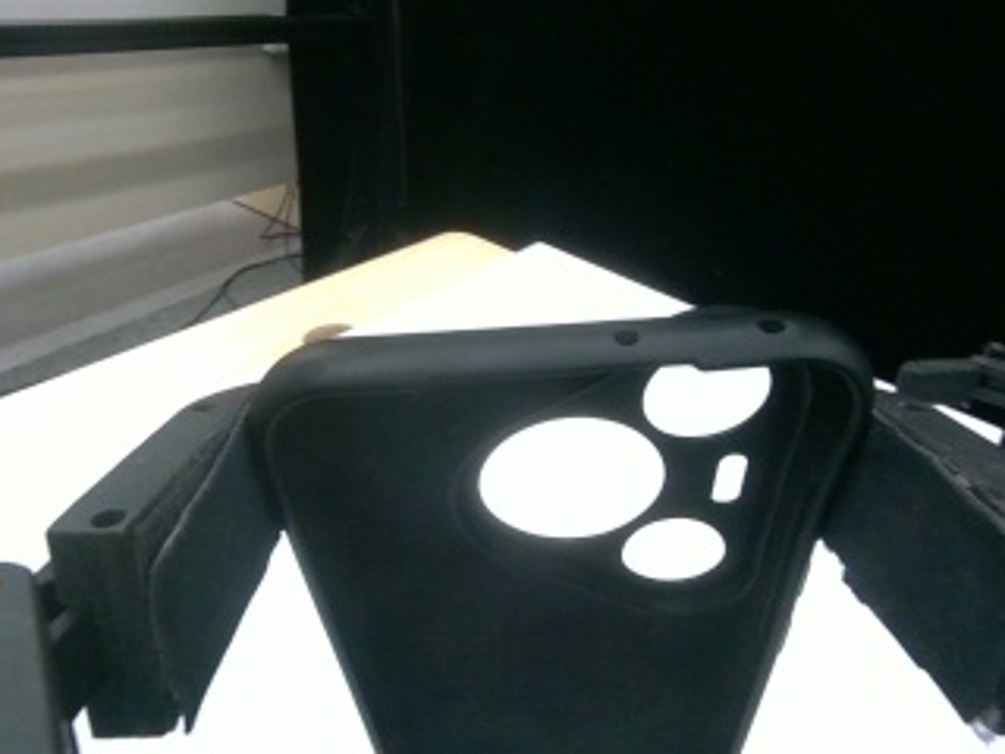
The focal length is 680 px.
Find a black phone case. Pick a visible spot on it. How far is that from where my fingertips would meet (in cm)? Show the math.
Where the fingertips would meet: at (543, 415), depth ≈ 11.2 cm
Black phone case: at (519, 651), depth ≈ 10.7 cm
Ahead = object depth - fingertip depth = 10.7 - 11.2 = -0.5 cm
Right of the fingertips ≈ -0.4 cm
Down from the fingertips ≈ 3.7 cm
Total distance = √(ahead² + right² + down²) = √((-0.5)² + (-0.4)² + 3.7²) = 3.8 cm
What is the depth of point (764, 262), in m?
1.008
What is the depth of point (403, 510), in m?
0.091
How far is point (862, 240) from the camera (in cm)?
90.1
